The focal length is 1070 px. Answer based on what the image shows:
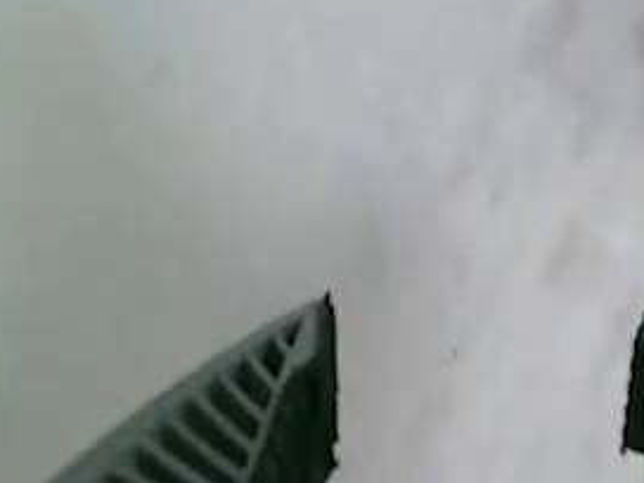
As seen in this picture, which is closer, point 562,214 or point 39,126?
point 562,214

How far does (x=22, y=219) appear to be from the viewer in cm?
25.1

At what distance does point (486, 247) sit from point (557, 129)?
3.0 centimetres

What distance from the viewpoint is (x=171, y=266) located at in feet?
0.773

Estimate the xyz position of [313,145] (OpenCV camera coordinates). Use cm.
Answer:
(-0.2, -2.1, 23.7)

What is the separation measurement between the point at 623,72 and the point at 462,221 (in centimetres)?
4.7

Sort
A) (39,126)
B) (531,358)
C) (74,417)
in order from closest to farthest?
(531,358), (74,417), (39,126)

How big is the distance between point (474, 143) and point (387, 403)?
0.057m

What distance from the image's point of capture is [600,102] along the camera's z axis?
0.721 ft

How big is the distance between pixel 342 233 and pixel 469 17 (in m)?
0.058

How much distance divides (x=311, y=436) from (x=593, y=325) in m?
0.101

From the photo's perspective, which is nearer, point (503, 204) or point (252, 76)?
point (503, 204)

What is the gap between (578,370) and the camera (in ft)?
0.664

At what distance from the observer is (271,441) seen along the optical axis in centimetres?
10.7

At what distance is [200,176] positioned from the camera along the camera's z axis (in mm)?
242

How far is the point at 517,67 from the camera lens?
0.229m

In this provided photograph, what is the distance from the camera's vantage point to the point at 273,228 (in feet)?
0.761

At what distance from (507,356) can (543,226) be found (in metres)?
0.027

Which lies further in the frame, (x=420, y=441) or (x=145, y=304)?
(x=145, y=304)

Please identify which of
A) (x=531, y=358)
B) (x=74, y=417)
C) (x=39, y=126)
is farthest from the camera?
(x=39, y=126)

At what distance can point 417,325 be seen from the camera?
0.215 meters

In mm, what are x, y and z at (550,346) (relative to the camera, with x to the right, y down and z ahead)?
(44, 20, 206)

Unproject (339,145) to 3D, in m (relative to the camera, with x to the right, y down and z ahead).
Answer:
(0.004, -0.021, 0.235)
